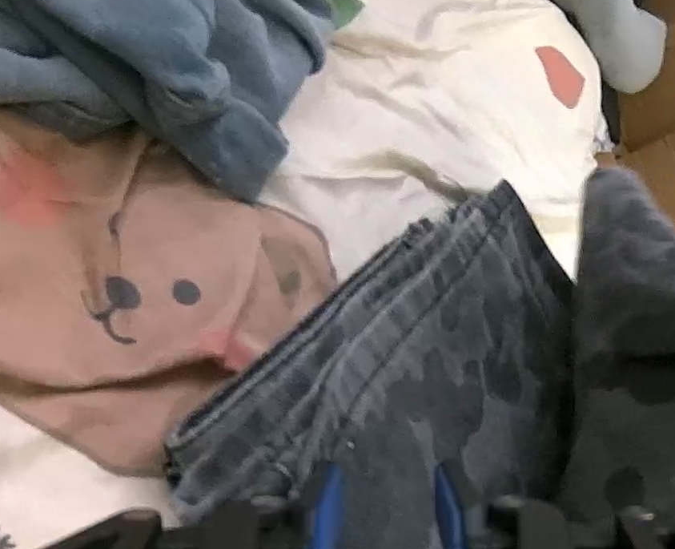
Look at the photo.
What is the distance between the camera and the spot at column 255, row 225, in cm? 25.6 cm from the camera.
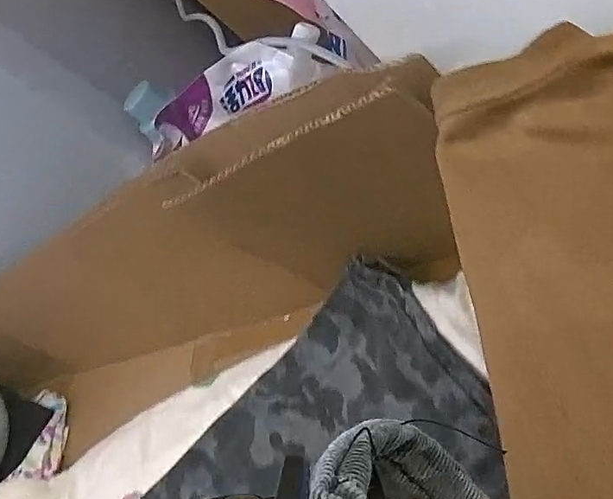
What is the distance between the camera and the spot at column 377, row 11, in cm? 44.9 cm from the camera.
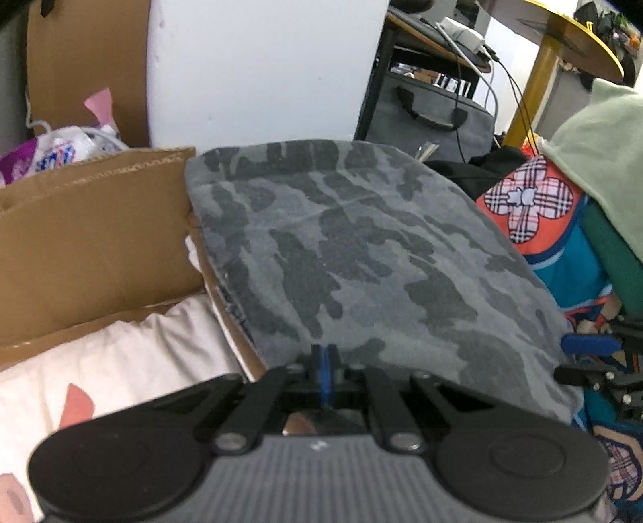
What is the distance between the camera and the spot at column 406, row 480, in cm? 4.7 cm from the camera.
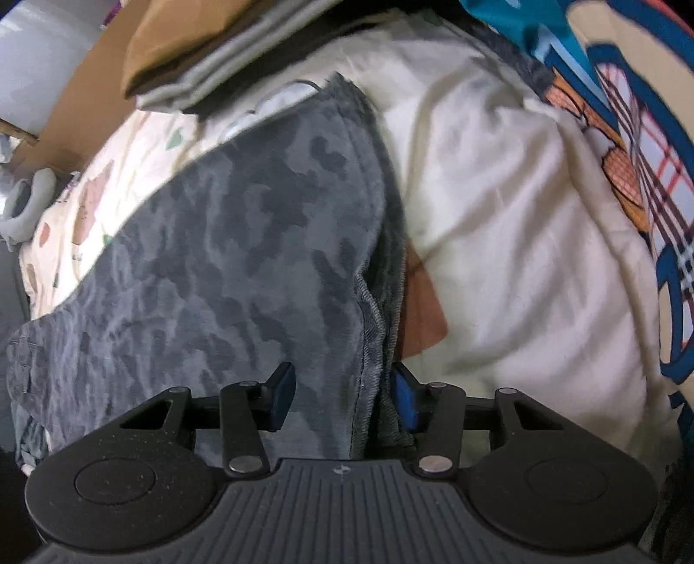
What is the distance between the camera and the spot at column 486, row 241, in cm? 14.7 cm from the camera.
